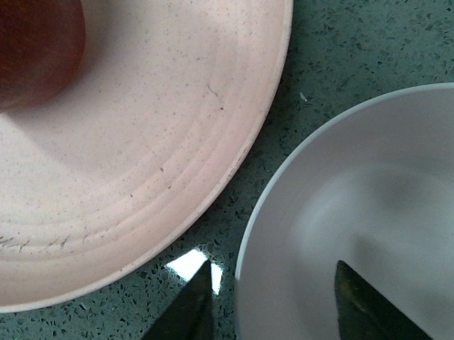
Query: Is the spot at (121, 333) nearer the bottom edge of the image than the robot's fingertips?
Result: Yes
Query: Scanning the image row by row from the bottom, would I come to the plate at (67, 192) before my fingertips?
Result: No
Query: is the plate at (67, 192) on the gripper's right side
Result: No
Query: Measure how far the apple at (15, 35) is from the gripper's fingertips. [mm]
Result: 104
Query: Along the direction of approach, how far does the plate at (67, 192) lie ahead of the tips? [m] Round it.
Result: 0.06
